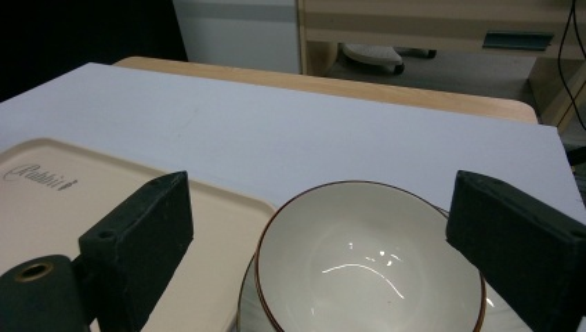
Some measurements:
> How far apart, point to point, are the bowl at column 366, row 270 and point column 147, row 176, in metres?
Roughly 0.245 m in a straight line.
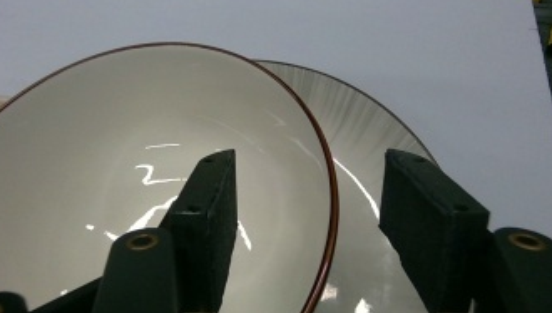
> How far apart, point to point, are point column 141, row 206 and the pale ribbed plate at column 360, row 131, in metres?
Roughly 0.102 m in a straight line.
